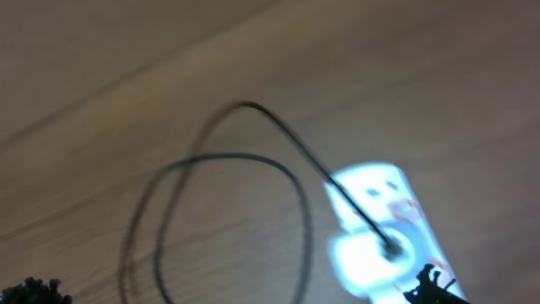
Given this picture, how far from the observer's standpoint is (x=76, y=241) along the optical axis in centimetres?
44.9

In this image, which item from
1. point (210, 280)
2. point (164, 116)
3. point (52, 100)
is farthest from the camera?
point (52, 100)

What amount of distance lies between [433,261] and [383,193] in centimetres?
6.6

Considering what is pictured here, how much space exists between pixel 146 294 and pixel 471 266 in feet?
1.050

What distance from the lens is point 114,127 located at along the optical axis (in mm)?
496

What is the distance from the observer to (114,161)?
474 millimetres

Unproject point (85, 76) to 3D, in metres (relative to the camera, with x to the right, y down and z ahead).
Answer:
(-0.262, -0.107, 0.502)

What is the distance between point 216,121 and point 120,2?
0.589 ft

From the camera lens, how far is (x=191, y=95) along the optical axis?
47.2 cm

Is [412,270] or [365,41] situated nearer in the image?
[412,270]

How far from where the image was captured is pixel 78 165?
49.3cm

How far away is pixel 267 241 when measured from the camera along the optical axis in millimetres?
374

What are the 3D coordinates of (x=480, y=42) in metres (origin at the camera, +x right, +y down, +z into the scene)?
(0.204, -0.106, 0.380)

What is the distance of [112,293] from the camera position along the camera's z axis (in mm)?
407

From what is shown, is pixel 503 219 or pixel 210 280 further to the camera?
pixel 210 280

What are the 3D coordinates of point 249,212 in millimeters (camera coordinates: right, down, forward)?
(-22, 65, 391)

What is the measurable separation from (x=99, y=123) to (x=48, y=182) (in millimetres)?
114

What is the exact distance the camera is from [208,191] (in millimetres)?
416

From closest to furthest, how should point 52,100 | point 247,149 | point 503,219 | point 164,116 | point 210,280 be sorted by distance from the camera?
1. point 503,219
2. point 210,280
3. point 247,149
4. point 164,116
5. point 52,100

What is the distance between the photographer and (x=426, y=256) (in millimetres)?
280

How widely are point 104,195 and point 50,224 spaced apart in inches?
3.76

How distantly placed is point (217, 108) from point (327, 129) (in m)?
0.140
